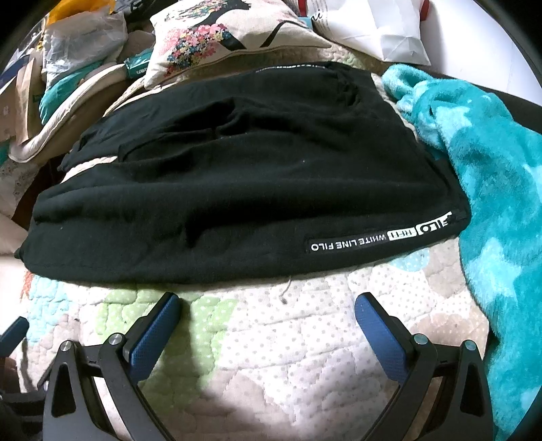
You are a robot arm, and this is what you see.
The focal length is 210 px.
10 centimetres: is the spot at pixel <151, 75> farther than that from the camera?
yes

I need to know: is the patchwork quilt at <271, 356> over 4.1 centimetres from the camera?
yes

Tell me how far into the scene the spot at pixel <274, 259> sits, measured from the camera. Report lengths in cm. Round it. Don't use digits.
twelve centimetres

